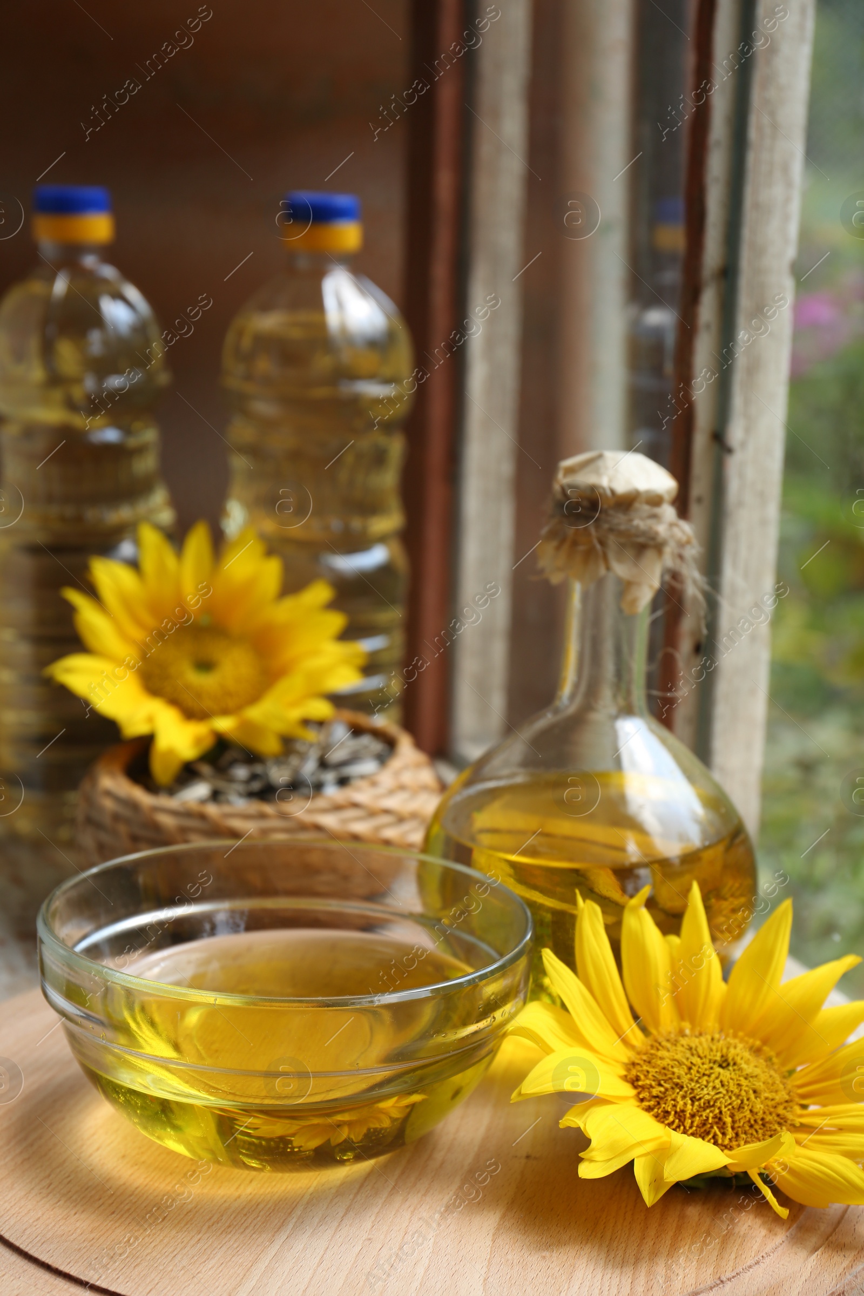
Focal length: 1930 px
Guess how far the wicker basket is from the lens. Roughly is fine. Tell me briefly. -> Roughly 77 cm.
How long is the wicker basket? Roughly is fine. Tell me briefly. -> Somewhere around 14 cm.
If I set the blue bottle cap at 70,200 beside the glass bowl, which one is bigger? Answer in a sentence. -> The glass bowl is bigger.
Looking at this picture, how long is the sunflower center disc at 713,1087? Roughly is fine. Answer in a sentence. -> It's about 5 cm long.
